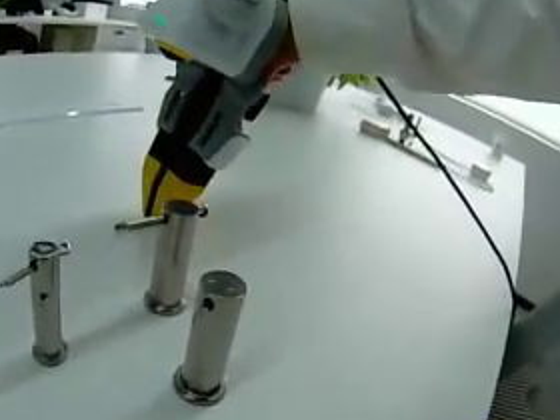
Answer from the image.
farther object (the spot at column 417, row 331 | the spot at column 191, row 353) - The spot at column 417, row 331
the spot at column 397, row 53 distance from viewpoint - 26.9 centimetres
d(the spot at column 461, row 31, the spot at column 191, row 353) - 25.5 centimetres
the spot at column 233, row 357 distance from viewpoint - 22.0 centimetres
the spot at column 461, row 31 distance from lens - 24.8 centimetres
